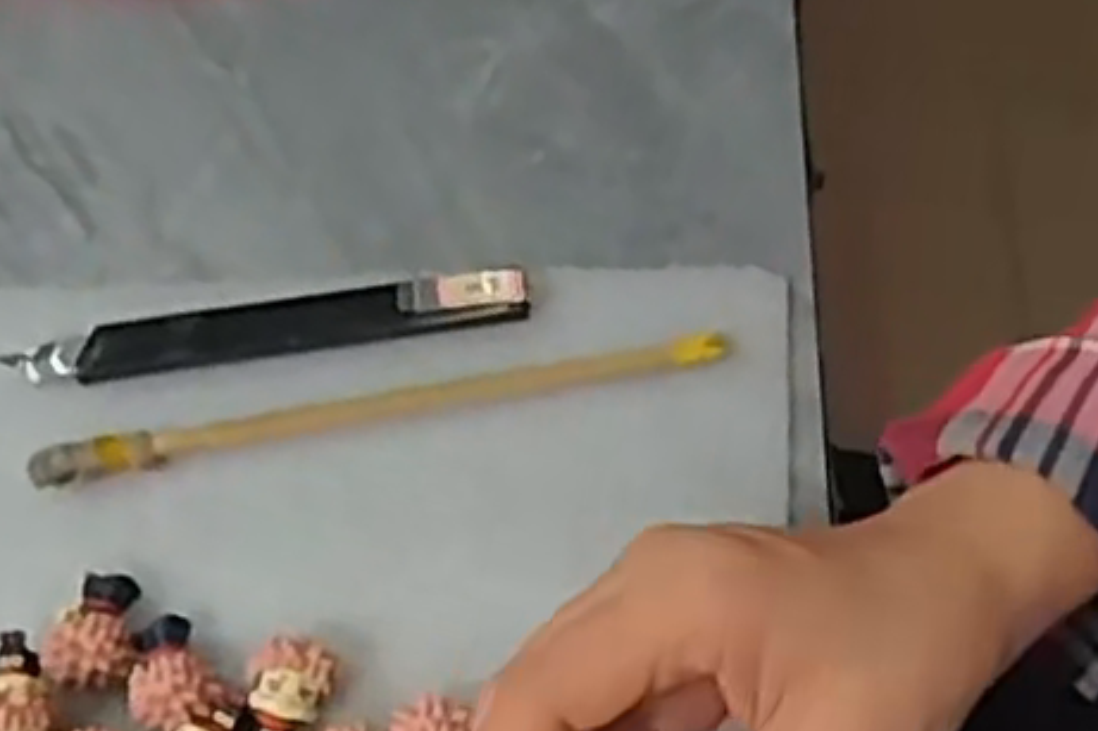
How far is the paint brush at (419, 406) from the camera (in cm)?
38.5
